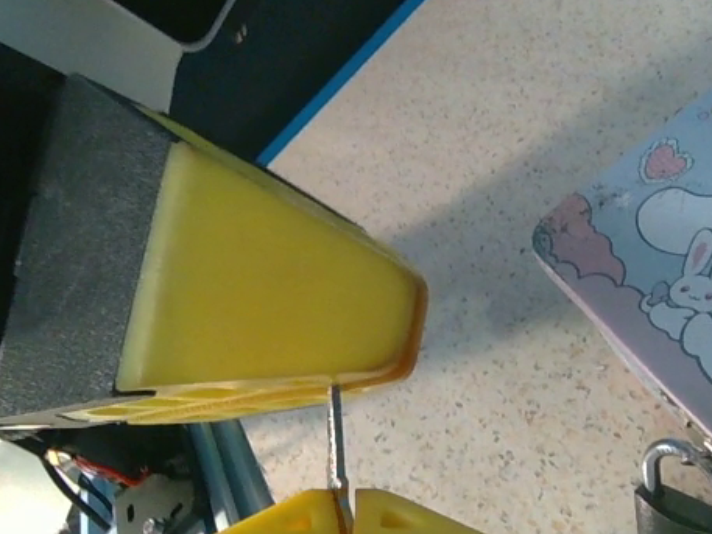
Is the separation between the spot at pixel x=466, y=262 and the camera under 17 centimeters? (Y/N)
N
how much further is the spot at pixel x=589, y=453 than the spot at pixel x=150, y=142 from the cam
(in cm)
15.3 centimeters
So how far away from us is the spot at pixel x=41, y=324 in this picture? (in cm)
9.0 centimeters
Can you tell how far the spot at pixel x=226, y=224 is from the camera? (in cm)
7.8 centimeters
